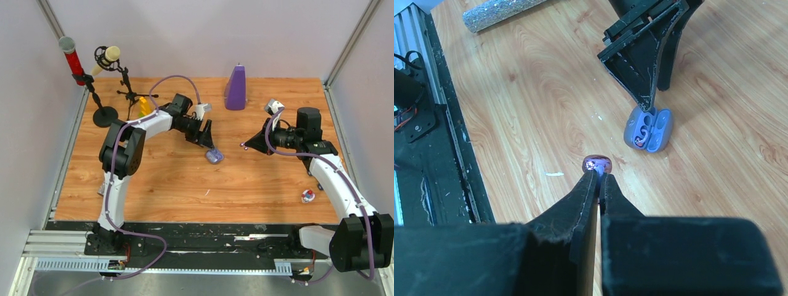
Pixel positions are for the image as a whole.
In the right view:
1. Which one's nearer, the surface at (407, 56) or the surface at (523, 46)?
the surface at (523, 46)
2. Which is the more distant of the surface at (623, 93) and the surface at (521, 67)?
the surface at (521, 67)
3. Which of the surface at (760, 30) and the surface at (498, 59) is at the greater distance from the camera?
the surface at (498, 59)
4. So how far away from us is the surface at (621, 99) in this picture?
about 39.1 cm
